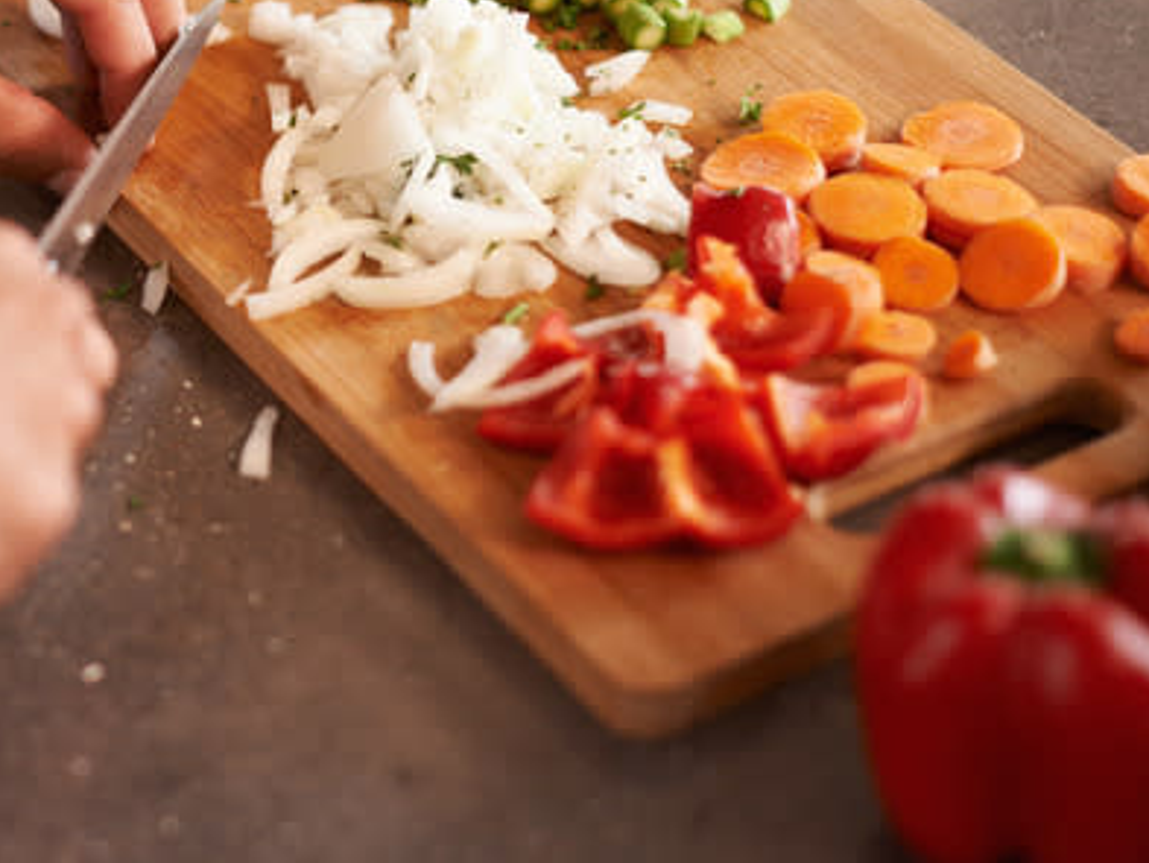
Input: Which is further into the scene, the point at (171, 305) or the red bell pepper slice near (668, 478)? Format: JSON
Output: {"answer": "point at (171, 305)"}
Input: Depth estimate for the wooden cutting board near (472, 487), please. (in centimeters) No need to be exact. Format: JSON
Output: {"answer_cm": 69}
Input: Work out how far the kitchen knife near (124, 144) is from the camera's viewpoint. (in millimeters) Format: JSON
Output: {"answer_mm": 755}
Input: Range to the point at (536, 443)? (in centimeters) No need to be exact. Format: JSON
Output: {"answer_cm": 70}
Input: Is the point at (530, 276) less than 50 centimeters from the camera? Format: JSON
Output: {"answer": false}
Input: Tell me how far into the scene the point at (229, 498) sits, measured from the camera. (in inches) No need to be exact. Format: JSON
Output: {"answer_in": 28}
